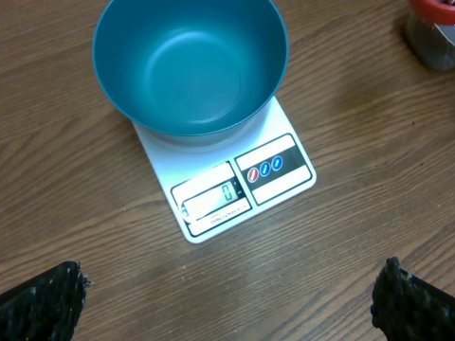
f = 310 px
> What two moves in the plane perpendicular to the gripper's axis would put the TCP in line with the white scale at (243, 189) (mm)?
Move 9 mm to the right and 85 mm down.
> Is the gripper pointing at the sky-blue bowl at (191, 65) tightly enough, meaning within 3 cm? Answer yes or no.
No.
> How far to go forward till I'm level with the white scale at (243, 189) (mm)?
The white scale at (243, 189): 207 mm.
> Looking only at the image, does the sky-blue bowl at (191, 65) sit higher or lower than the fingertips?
The sky-blue bowl at (191, 65) is higher in the image.
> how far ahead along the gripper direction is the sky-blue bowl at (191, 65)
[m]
0.270 m ahead.
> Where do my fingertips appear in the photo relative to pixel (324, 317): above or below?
In the photo, the fingertips are above pixel (324, 317).
